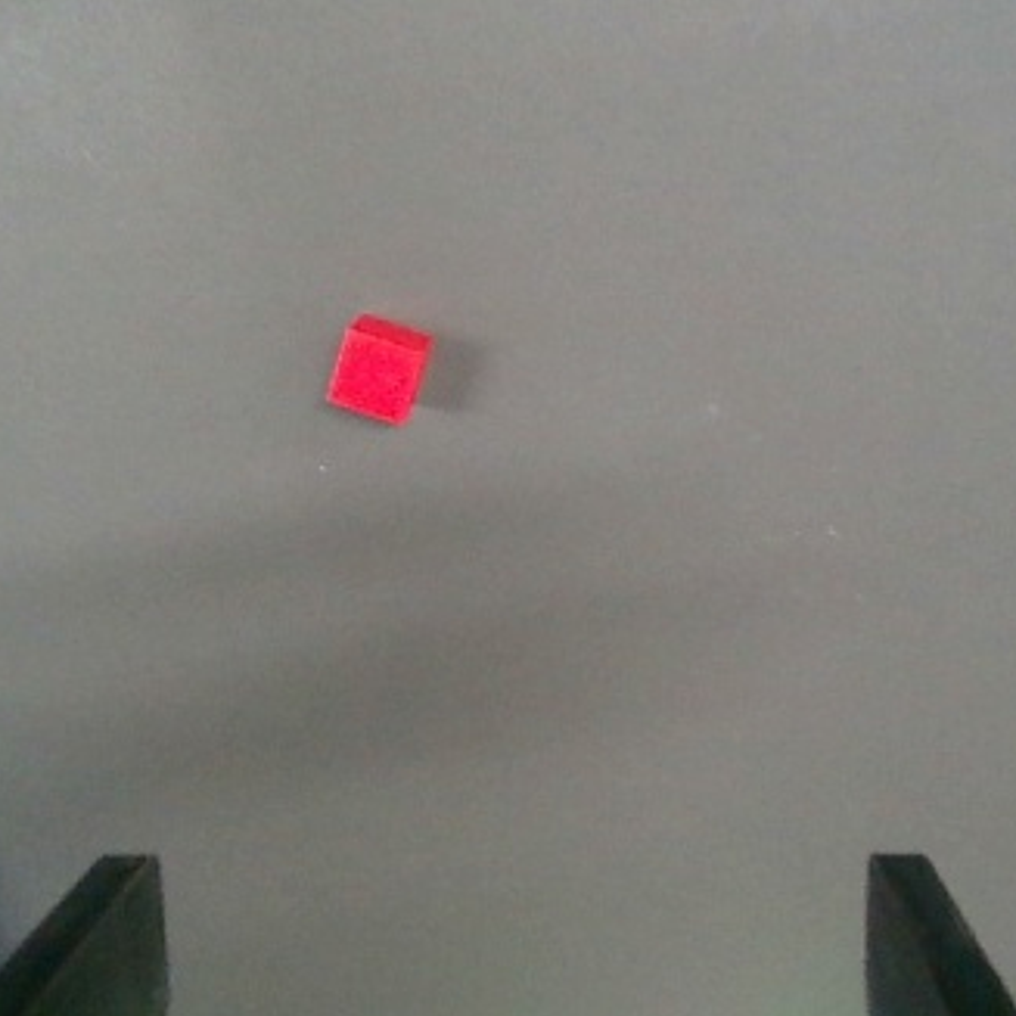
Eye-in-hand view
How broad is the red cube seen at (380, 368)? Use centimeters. About 3.8cm.
